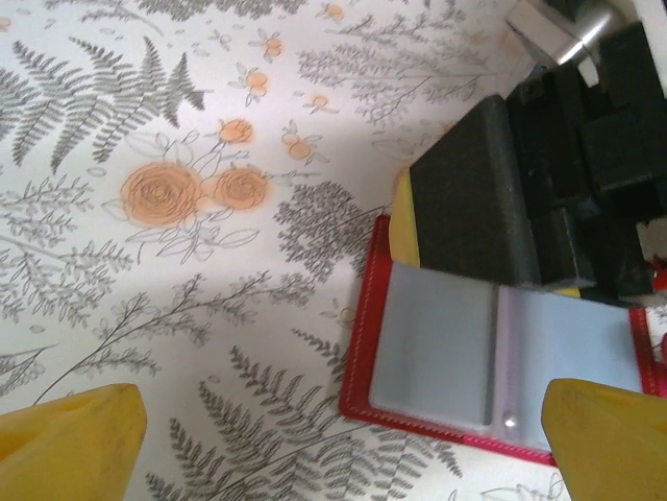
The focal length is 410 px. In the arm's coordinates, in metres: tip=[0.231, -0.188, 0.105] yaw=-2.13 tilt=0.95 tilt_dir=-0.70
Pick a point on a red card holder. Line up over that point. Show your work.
Red card holder: at (355, 391)
Where the gripper would land: (304, 429)
Error right in the picture ~ 0.022 m
Error up in the picture ~ 0.015 m
Picture right, in the arm's axes = (cos(yaw), sin(yaw)) = (cos(-2.13), sin(-2.13)) = (-0.531, -0.848)
Picture up, in the arm's axes = (-sin(yaw), cos(yaw)) = (0.848, -0.531)
Move = error right * picture right + error up * picture up = 0.022 * (-0.531, -0.848) + 0.015 * (0.848, -0.531) = (0.001, -0.027) m
Goal = tip + move = (0.231, -0.188) + (0.001, -0.027) = (0.232, -0.215) m
Distance to move = sqrt(0.001**2 + (-0.027)**2) = 0.027 m
Already lined up (within 0.02 m)? 0.027 >= 0.02, so no
